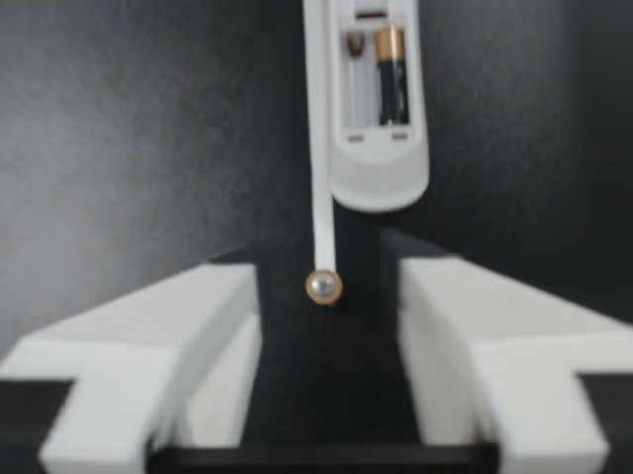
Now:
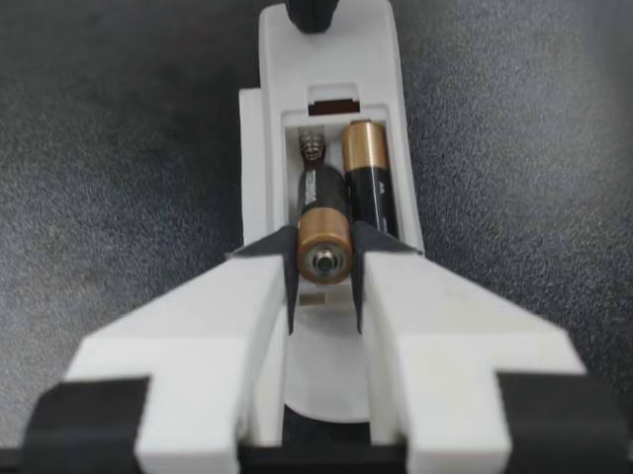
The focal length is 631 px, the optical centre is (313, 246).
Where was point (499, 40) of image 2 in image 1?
out of view
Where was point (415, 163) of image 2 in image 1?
[423, 52]
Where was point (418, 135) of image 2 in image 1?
[427, 32]
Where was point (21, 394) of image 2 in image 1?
[176, 199]
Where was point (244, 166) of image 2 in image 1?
[308, 53]
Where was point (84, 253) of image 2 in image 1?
[205, 112]
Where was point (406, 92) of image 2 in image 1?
out of view
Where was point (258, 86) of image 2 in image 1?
out of view
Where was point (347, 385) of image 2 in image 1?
[374, 195]
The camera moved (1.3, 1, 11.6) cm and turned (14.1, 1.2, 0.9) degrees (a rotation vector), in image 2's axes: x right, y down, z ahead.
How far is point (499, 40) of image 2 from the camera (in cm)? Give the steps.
Same point in image 1: out of view, so can't triangulate
Estimated depth ≈ 22.9 cm
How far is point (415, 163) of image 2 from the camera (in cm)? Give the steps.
Same point in image 1: (423, 52)
Lens distortion: small
With the camera's turn undone = (423, 52) rotated by (-14.1, -1.2, -0.9) degrees = (403, 212)
Disparity in y = 212 − 163 = 49 px
Pixels from centre = 212 − 246 = -34 px
Depth = (focal length × move down − pixels from centre × move ahead) / disparity = (631 × 1 − (-34) × 11.6) / 49 = (631 − (-394.4)) / 49 = 1025.4 / 49 = 20.9 cm
